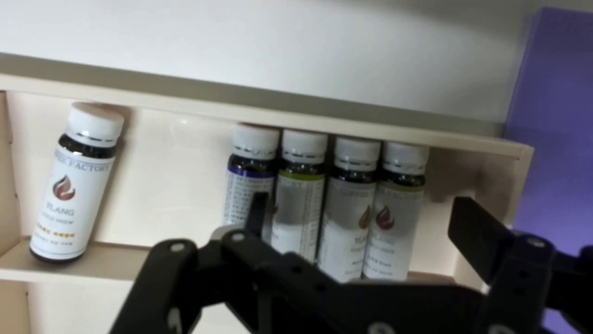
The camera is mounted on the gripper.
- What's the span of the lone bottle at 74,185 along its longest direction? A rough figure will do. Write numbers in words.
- Seventy-nine millimetres
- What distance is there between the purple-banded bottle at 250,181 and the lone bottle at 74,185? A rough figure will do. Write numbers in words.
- Eighty-three millimetres
